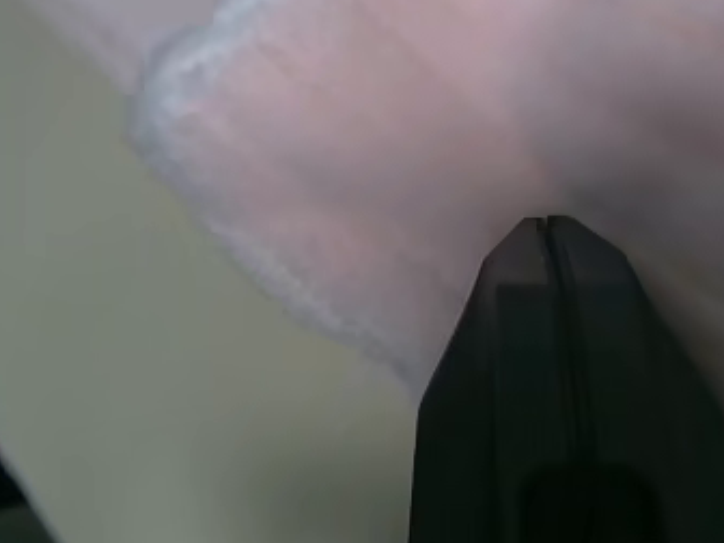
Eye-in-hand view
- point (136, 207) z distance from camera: 19.4 cm
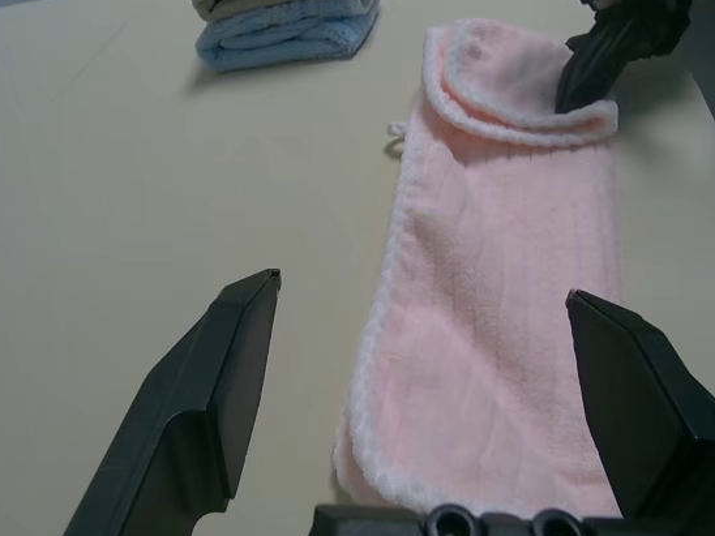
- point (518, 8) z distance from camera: 44.1 cm
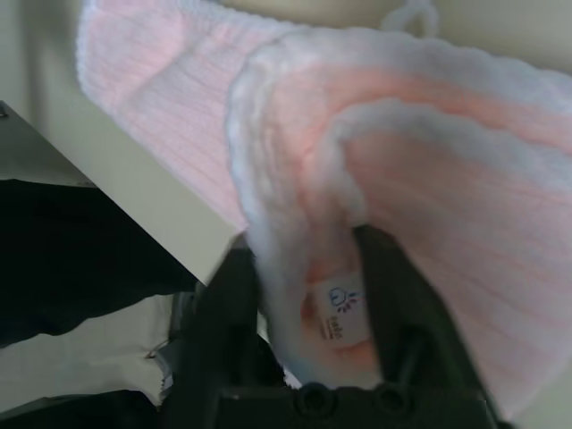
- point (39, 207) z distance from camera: 60.6 cm
